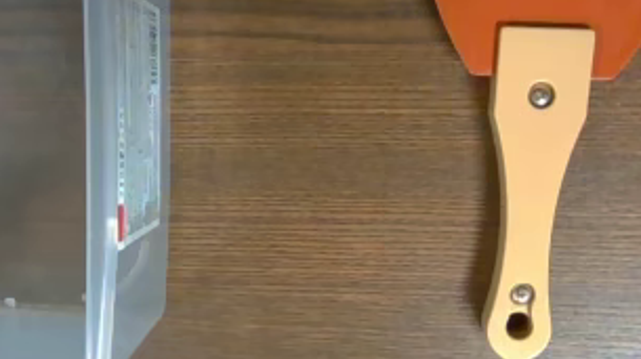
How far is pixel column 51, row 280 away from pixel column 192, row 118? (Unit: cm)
Estimated: 9.6 centimetres.
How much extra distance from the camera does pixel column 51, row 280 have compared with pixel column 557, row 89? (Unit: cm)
By about 4.1 centimetres.
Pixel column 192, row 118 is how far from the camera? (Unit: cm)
28.4 centimetres from the camera.
